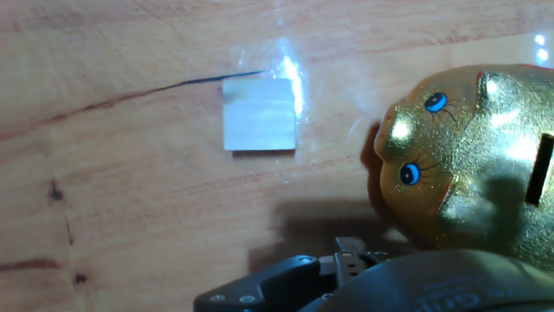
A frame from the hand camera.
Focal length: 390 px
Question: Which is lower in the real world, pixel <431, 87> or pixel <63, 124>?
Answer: It's pixel <63, 124>.

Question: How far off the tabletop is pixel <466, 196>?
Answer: Its height is 0.112 m.

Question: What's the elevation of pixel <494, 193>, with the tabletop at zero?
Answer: It's 0.114 m up.

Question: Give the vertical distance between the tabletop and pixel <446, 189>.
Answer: Its height is 0.106 m.

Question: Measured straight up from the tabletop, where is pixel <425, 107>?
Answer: Its height is 0.075 m.

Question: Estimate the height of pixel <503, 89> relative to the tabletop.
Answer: Its height is 0.111 m.

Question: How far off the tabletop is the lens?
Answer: The camera is at 0.318 m.

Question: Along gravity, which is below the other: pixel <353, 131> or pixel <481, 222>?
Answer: Pixel <353, 131> is lower.

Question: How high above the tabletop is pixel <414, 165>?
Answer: It's 0.080 m up.

